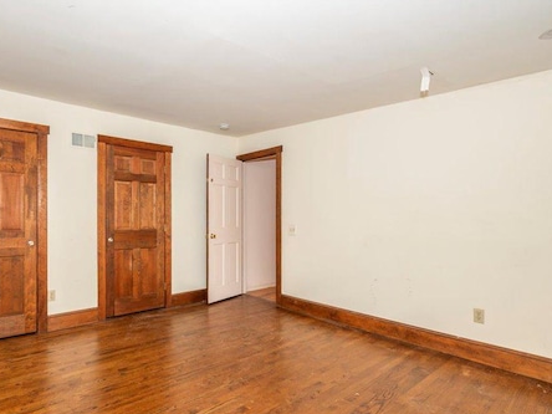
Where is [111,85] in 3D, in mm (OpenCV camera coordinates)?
(-1557, -1142, 3143)

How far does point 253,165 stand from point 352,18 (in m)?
3.73

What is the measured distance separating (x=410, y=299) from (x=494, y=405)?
132 centimetres

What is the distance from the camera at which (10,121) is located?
3216mm

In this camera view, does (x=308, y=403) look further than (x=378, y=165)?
No

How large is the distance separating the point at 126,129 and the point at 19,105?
117 centimetres

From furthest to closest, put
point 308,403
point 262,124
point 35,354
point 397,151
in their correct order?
1. point 262,124
2. point 397,151
3. point 35,354
4. point 308,403

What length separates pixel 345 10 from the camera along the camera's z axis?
7.04 ft

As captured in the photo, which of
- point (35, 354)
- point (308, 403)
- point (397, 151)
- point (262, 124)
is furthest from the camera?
point (262, 124)

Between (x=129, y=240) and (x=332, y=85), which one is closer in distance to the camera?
(x=332, y=85)

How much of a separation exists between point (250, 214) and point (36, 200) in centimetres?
318

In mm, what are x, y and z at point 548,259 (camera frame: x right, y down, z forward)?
(2176, 436, 3123)

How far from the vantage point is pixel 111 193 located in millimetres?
3985

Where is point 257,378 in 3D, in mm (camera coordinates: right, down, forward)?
(-153, 1358, 2678)

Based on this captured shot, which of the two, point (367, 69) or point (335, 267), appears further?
point (335, 267)

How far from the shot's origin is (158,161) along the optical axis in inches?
176

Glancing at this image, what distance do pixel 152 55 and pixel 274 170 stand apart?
12.5ft

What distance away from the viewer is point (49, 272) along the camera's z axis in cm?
346

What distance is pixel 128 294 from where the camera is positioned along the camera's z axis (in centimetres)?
413

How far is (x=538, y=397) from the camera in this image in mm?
2733

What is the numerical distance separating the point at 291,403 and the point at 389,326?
1.85m

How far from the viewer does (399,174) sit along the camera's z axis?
396 centimetres

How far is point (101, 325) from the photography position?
3.73 meters
